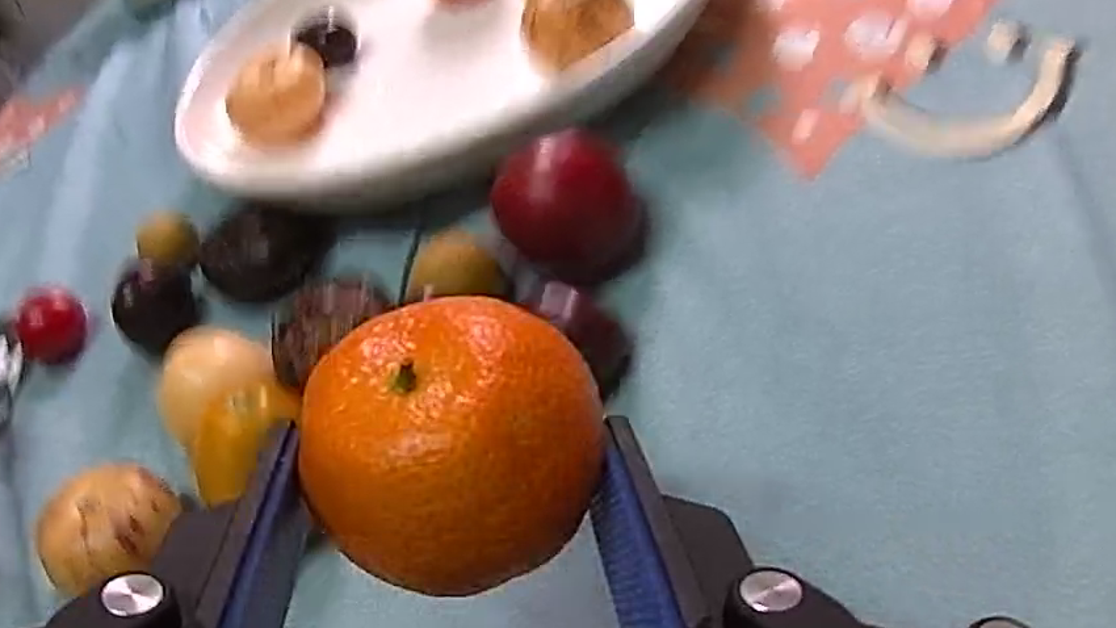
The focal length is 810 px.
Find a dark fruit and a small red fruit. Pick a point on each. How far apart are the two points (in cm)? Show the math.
Dark fruit: at (155, 298), depth ≈ 28.3 cm
Small red fruit: at (54, 317), depth ≈ 31.0 cm
Offset in the image plane ≈ 6.0 cm
Depth offset = 31.0 - 28.3 = 2.7 cm
Straight-line distance = sqrt(offset in the image plane^2 + depth offset^2) = sqrt(6.0^2 + 2.7^2) = 6.6 cm
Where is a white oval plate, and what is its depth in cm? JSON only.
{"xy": [440, 91], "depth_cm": 32.8}
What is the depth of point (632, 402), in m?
0.190
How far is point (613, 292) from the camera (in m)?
0.218
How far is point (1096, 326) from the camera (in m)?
0.138
